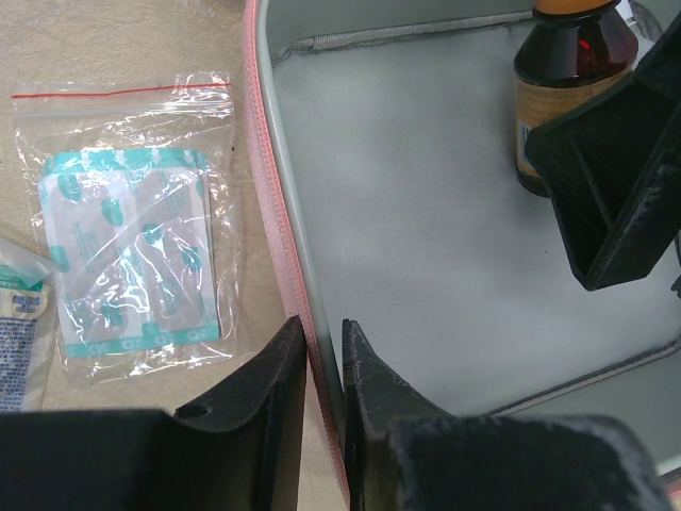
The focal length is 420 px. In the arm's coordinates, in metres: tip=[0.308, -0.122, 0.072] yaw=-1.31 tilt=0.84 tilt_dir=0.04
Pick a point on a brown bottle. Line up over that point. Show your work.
Brown bottle: at (580, 48)
Where the gripper would land: (324, 327)
Error right in the picture ≈ 0.096 m
Error up in the picture ≈ 0.104 m
Picture right, in the arm's axes = (cos(yaw), sin(yaw)) = (cos(-1.31), sin(-1.31)) = (0.258, -0.966)
Picture up, in the arm's axes = (-sin(yaw), cos(yaw)) = (0.966, 0.258)
Move = error right × picture right + error up × picture up = 0.096 × (0.258, -0.966) + 0.104 × (0.966, 0.258) = (0.125, -0.066) m
Target = tip + move = (0.308, -0.122) + (0.125, -0.066) = (0.433, -0.188) m
Distance to move = √(0.125² + (-0.066)²) = 0.141 m
Lined up before the move (within 0.02 m)? 0.141 ≥ 0.02, so no
